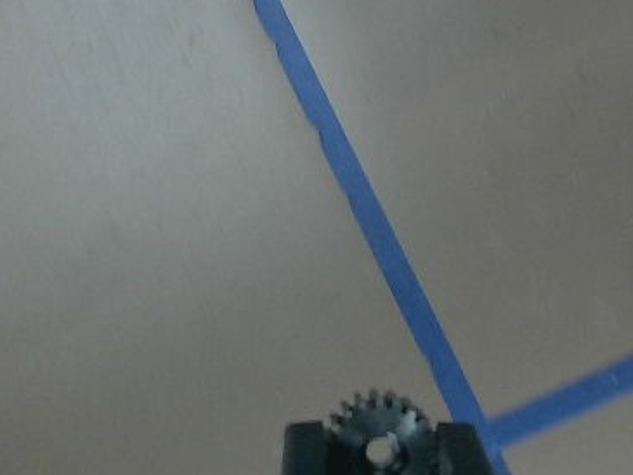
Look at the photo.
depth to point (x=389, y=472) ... 6 in
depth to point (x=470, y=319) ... 10 in
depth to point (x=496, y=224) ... 10 in
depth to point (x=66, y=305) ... 12 in
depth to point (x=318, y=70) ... 11 in
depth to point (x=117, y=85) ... 12 in
